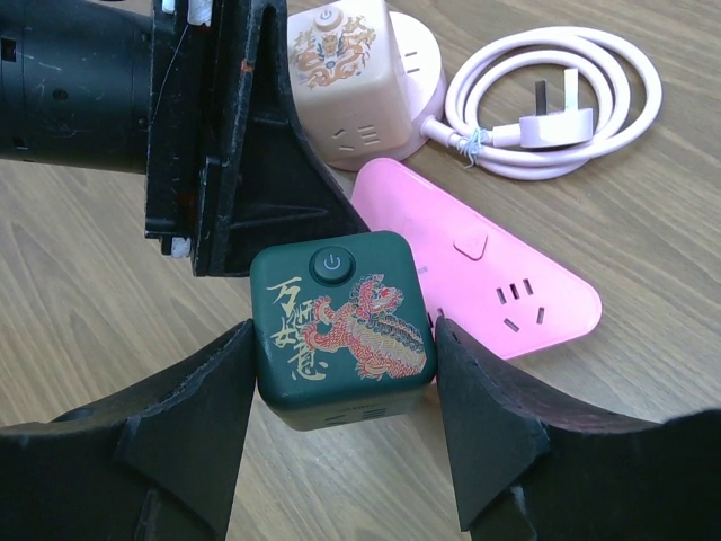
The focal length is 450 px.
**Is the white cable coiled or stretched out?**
The white cable is coiled.

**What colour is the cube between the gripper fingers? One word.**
Green

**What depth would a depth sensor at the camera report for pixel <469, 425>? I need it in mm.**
Relative to the camera, pixel <469, 425> sits at a depth of 103 mm.

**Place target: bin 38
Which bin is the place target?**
Bin 38

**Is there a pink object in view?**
Yes, there is a pink object in view.

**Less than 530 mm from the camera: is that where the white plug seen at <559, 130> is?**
Yes

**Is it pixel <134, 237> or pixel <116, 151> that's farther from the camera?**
Ranking pixel <134, 237> and pixel <116, 151> by depth, the farther comes out as pixel <134, 237>.

